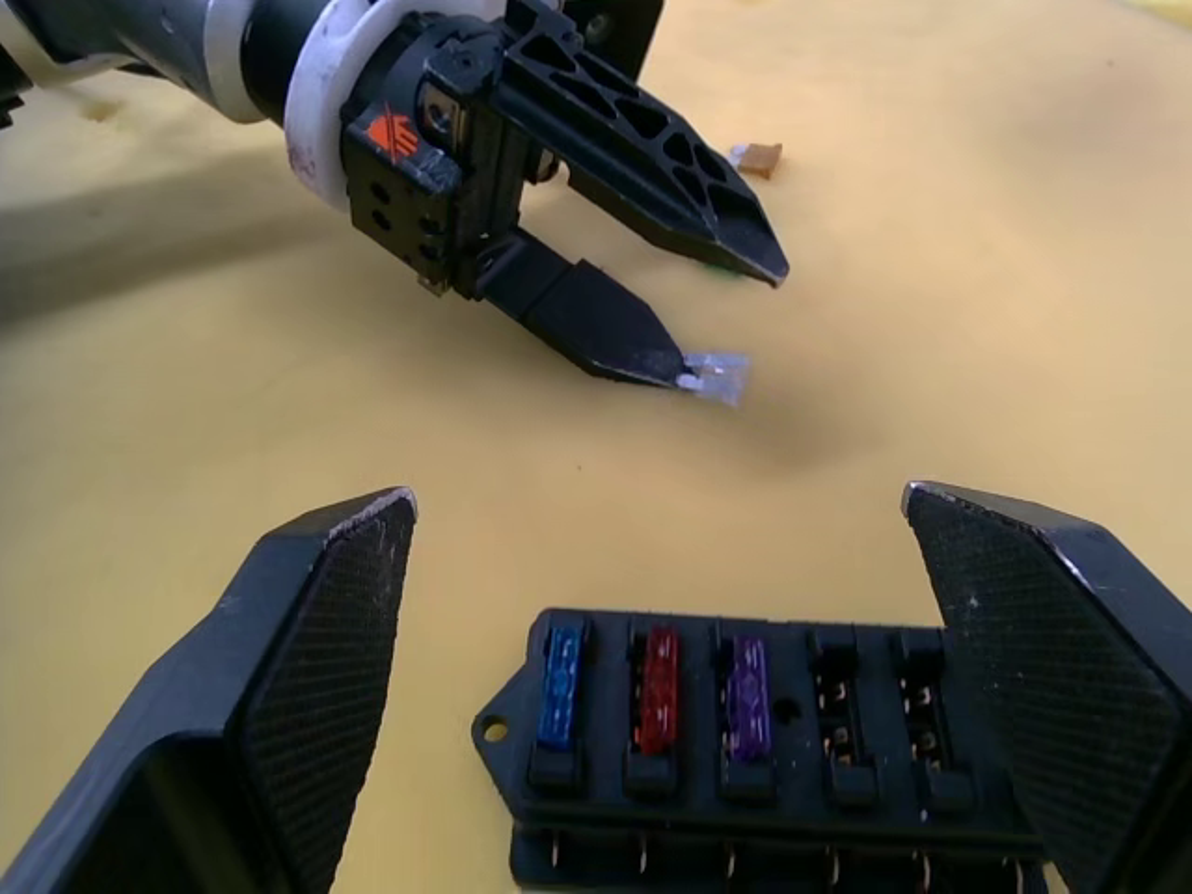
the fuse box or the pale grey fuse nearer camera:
the fuse box
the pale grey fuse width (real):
1.7 centimetres
